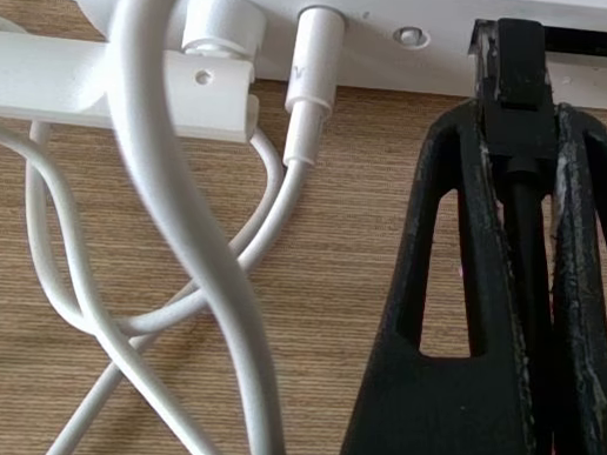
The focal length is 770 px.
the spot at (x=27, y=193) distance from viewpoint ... 0.142 meters
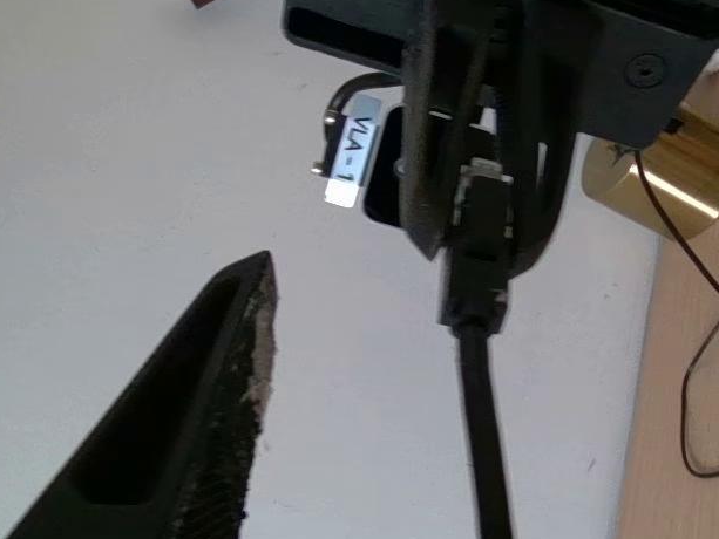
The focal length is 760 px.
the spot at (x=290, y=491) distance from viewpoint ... 0.557 meters
